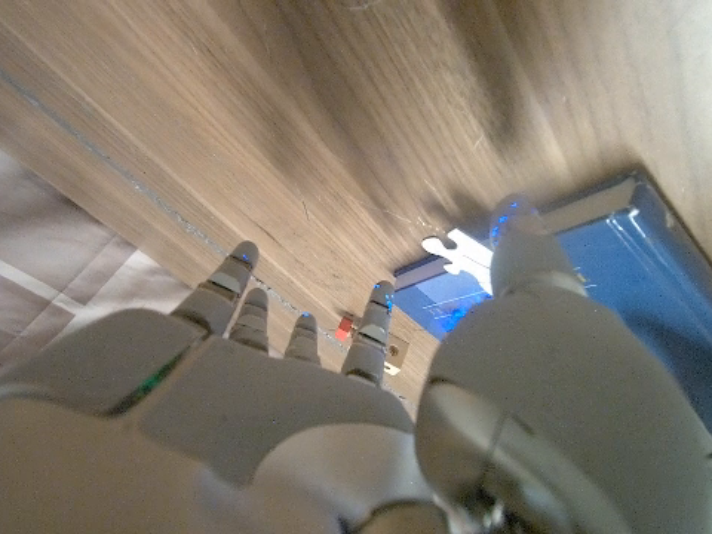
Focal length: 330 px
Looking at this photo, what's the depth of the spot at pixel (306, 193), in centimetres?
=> I'd estimate 23.5 cm.
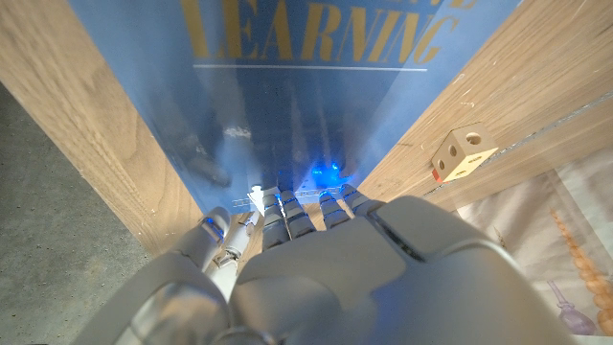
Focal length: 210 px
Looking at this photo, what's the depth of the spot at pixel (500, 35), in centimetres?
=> I'd estimate 21.1 cm.
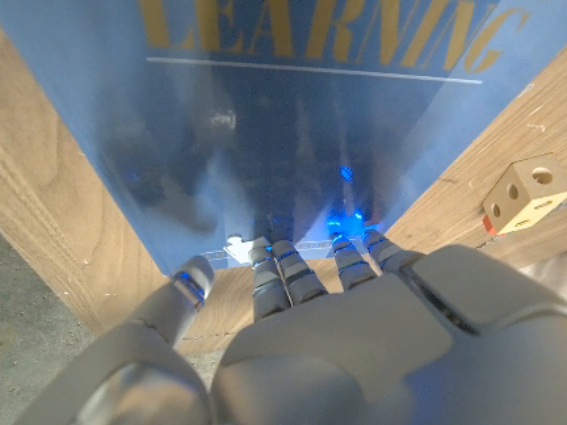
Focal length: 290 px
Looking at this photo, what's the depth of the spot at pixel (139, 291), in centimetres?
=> I'd estimate 44.8 cm.
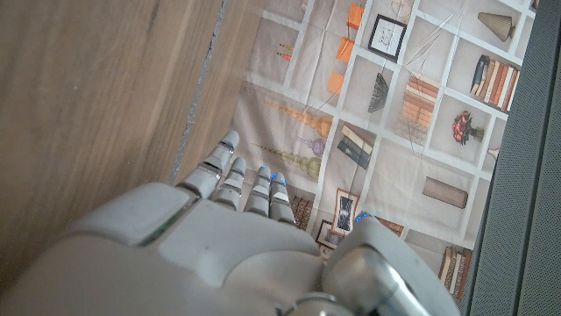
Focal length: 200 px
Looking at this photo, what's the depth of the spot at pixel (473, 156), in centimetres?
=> I'd estimate 60.2 cm.
